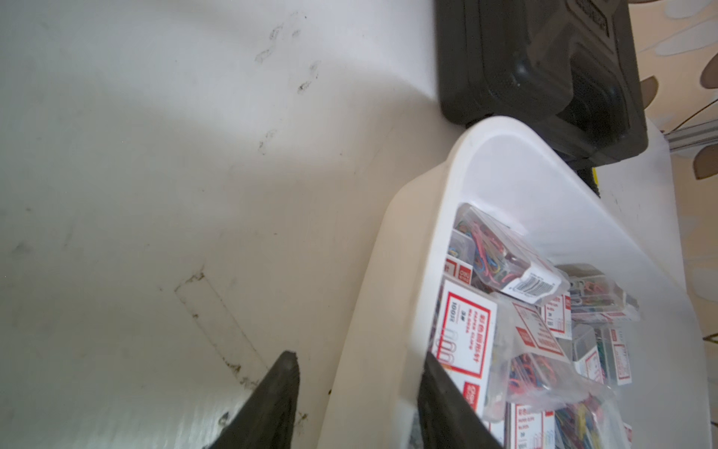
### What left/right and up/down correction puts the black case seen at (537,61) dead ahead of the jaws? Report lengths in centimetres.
right 10.9 cm, up 10.2 cm

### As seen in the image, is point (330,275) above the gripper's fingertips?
yes

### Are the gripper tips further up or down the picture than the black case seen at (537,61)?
down

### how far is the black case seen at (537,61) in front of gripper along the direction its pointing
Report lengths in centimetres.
approximately 11.5 cm

